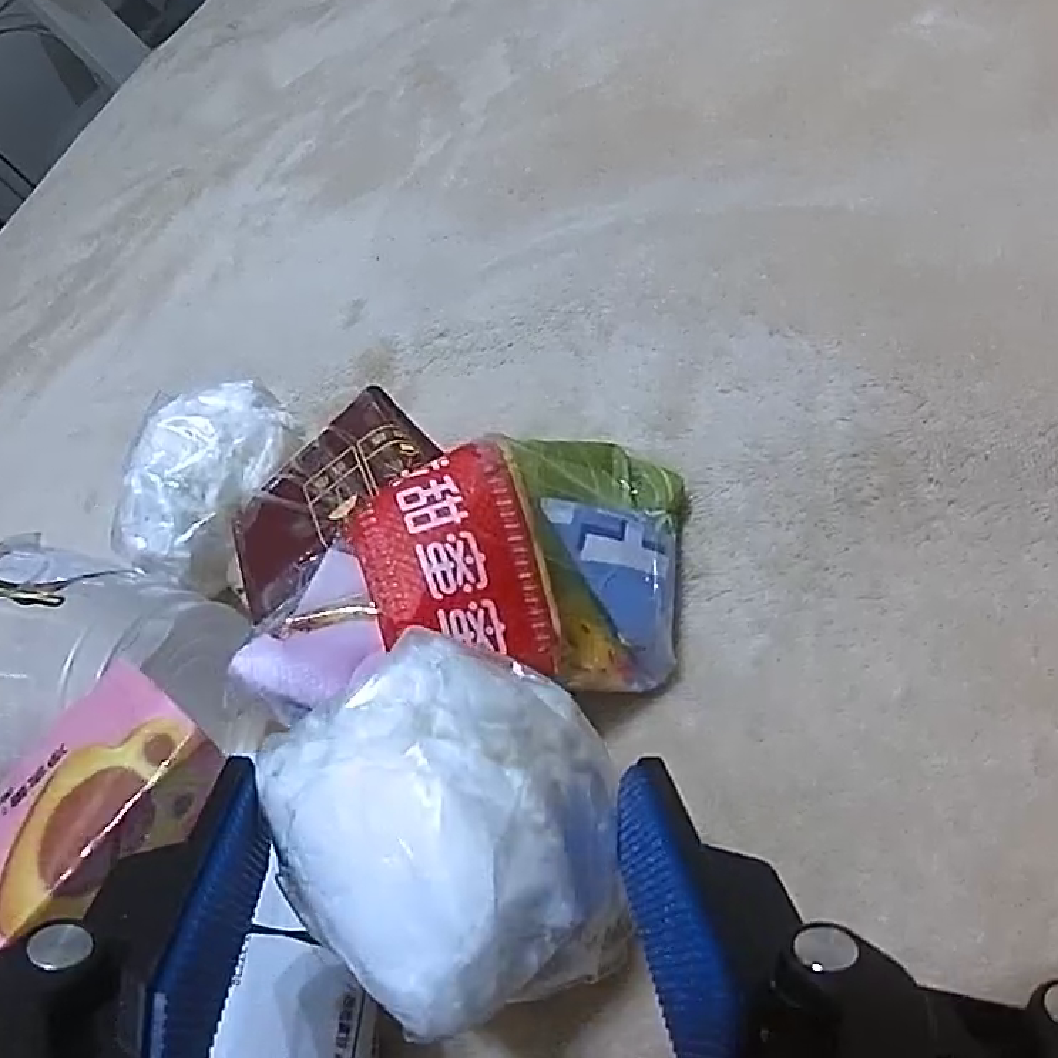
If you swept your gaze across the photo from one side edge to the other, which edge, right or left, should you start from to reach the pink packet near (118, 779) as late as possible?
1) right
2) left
1
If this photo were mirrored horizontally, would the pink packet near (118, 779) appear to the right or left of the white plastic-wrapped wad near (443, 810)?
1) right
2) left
1
